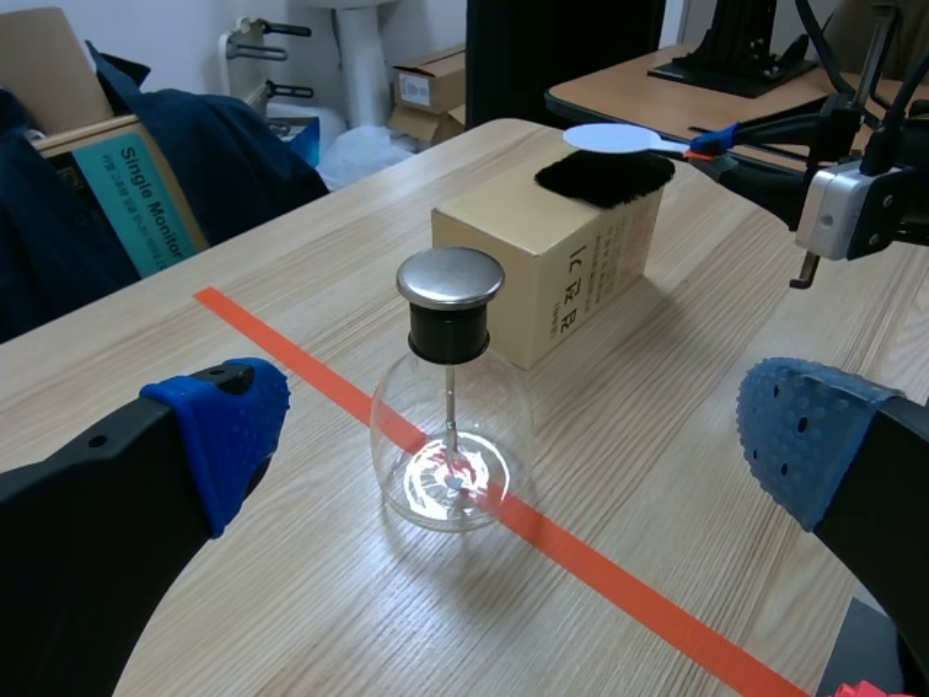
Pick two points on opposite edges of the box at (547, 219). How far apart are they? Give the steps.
Real span ≈ 13.2 cm
Opposite edges: (517, 166), (599, 308)
Span in the image = √((599 − 517)² + (308 − 166)²) = 164 px
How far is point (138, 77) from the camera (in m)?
0.648
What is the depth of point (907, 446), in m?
0.075
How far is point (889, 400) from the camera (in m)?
0.079
